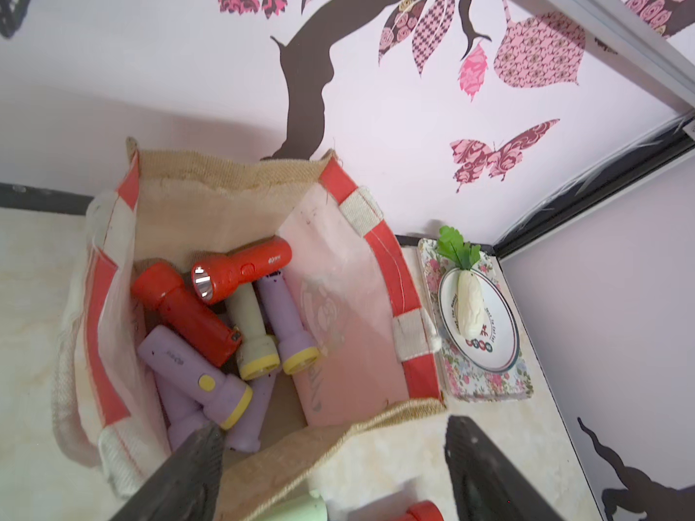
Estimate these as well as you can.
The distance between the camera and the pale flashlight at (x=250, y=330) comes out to 37cm.
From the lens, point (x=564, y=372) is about 76cm away.
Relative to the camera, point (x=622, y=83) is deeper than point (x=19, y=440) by 22cm.
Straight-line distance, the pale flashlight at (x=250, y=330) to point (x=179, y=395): 9cm.
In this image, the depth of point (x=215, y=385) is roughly 33cm.
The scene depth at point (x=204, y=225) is 31cm.
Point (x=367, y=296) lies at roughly 34cm from the camera.
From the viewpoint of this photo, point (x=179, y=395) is 33cm away.
